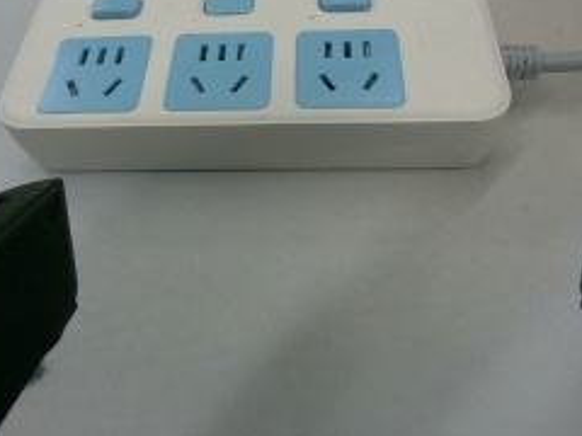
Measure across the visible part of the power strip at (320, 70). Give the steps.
True size ≈ 16.7 cm
Edge pixels: (10, 75), (502, 68)
Size in the image = sqrt((502 - 10)^2 + (75 - 68)^2) = 492 px
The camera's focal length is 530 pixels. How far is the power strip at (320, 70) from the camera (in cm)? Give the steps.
Depth = focal length * true size / size in the image = 530 * 16.7 / 492 = 18.0 cm
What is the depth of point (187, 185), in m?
0.187
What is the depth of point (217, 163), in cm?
18.4
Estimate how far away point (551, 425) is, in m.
0.139
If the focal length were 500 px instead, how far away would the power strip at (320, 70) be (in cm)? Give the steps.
Depth = focal length * true size / size in the image = 500 * 16.7 / 492 = 17.0 cm
